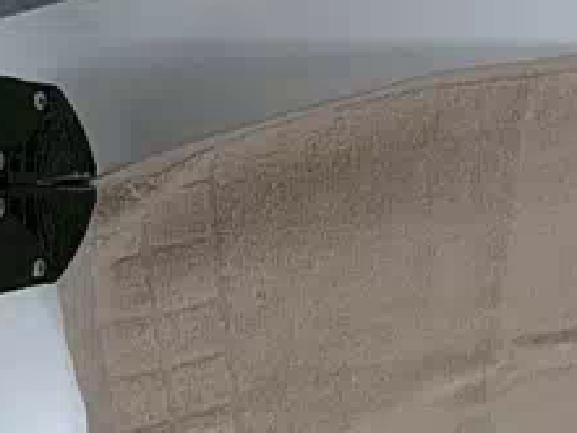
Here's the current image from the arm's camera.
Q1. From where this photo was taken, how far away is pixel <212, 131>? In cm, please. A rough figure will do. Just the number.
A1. 24

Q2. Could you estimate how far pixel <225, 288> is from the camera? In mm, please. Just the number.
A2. 266

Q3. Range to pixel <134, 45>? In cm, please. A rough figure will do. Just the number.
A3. 22

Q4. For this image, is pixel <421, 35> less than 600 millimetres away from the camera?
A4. Yes.

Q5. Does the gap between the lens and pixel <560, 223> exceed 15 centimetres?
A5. Yes.

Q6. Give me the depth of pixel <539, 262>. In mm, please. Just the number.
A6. 303

